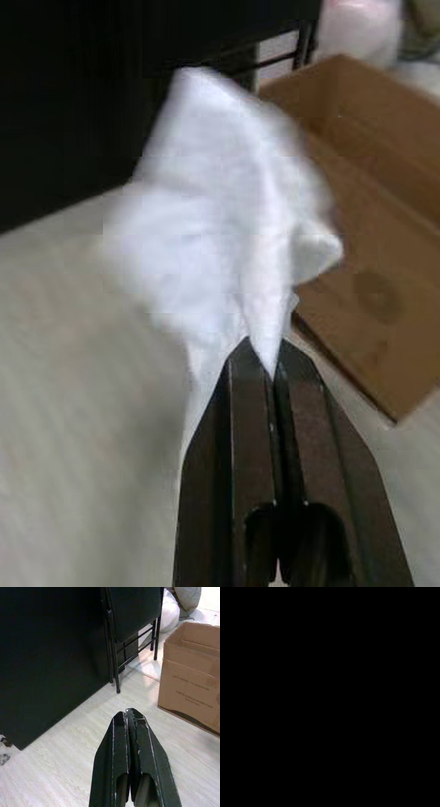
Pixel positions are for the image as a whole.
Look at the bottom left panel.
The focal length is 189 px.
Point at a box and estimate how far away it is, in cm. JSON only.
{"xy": [207, 692], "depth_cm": 74.3}
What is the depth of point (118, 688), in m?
1.109
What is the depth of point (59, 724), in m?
1.042
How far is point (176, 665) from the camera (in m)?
0.762
